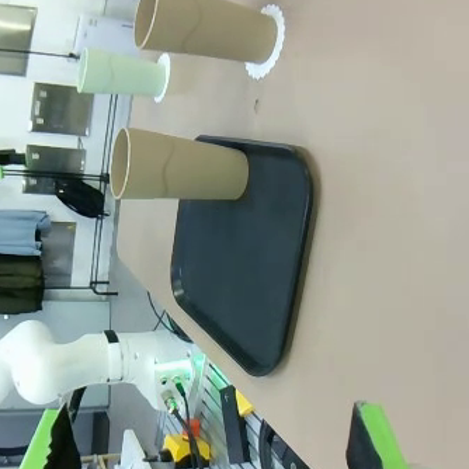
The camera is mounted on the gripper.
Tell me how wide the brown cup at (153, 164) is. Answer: Looks like 0.070 m.
